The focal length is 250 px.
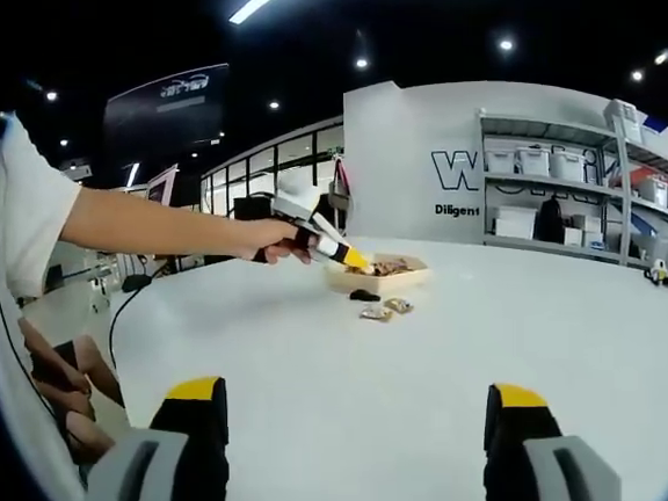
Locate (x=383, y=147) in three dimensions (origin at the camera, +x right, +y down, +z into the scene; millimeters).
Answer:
(563, -1234, 2689)

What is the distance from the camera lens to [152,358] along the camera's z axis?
0.205 meters

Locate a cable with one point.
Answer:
(118, 312)

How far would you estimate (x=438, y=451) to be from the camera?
100 mm

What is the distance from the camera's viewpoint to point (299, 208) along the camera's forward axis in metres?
0.354

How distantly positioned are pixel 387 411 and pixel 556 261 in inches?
34.05

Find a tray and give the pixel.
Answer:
(379,274)

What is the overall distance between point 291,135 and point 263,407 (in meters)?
4.504

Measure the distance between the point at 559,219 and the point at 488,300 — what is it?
2.121m

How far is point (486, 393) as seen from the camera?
0.142m

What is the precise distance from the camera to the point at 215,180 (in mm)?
5272

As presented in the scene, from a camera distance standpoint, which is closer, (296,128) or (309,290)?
(309,290)

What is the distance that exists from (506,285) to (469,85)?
280.7 cm

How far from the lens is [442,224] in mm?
2502

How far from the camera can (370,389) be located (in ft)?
0.568

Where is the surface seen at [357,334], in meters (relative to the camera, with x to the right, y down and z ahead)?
(0.027, 0.096, 0.267)

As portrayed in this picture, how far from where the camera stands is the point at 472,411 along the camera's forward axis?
12.8 cm

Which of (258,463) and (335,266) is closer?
(258,463)

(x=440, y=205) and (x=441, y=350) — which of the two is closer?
(x=441, y=350)
